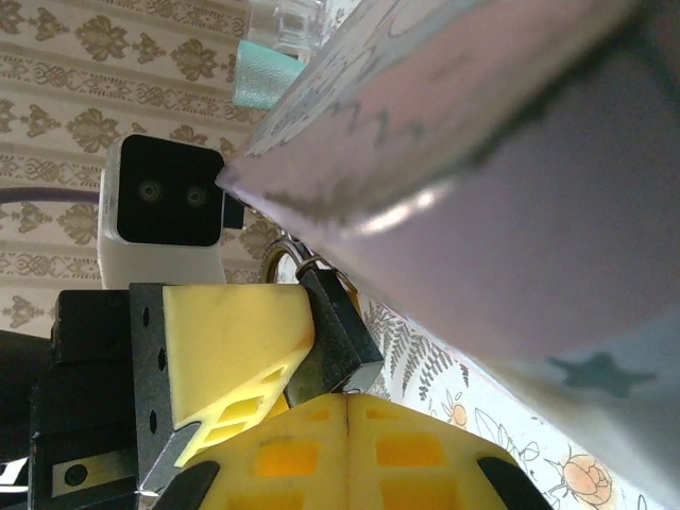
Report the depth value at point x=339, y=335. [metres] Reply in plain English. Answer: Its depth is about 0.091 meters.
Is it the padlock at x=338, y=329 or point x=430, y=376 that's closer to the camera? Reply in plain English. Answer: Pretty sure it's the padlock at x=338, y=329.
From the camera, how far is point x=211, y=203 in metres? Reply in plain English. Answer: 0.173 meters or so.
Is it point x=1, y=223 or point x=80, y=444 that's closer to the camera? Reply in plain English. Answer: Point x=80, y=444, by the look of it.
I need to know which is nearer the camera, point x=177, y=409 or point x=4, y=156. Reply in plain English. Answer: Point x=177, y=409, I think.
